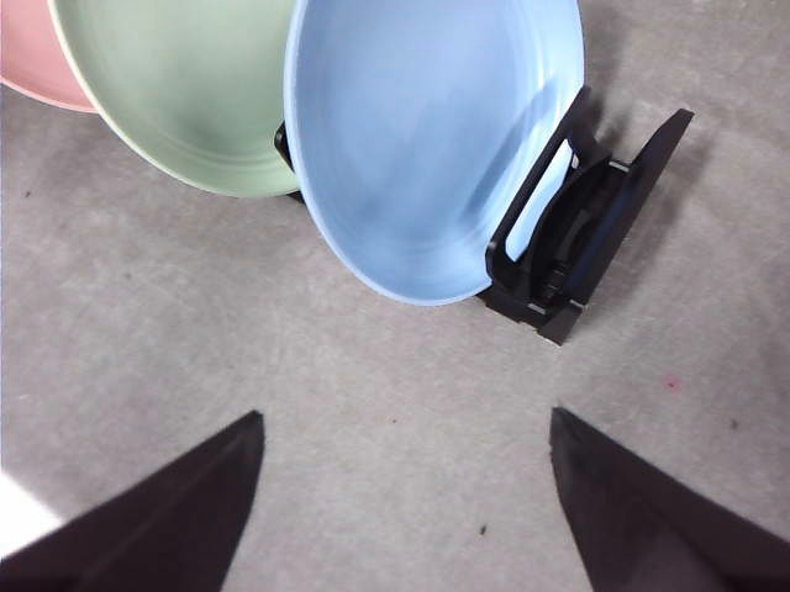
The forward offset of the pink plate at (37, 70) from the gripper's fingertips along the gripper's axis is 28 cm.
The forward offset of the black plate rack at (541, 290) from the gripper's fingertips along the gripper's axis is 19 cm.
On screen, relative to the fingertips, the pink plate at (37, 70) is higher.
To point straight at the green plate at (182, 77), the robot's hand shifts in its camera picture up.
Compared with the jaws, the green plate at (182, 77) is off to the left.
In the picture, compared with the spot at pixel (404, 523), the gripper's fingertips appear higher.
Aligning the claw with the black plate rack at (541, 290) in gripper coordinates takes 8 cm right and 4 cm down.
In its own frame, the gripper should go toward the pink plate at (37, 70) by 23 cm left and 8 cm up.
